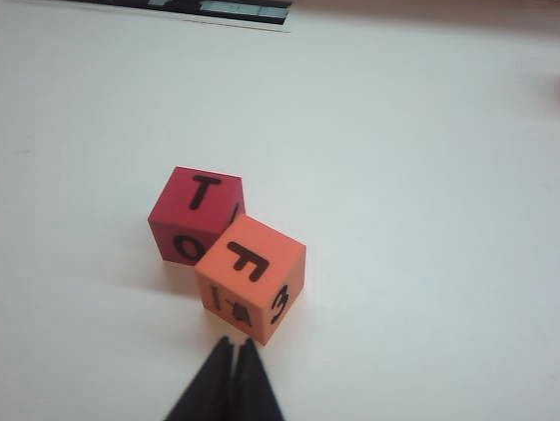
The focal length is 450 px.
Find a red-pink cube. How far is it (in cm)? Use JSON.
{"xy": [193, 214], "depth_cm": 30.2}
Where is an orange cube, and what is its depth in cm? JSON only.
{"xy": [251, 279], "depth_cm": 26.9}
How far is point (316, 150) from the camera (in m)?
0.414
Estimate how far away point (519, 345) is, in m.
0.293
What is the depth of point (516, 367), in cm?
28.4
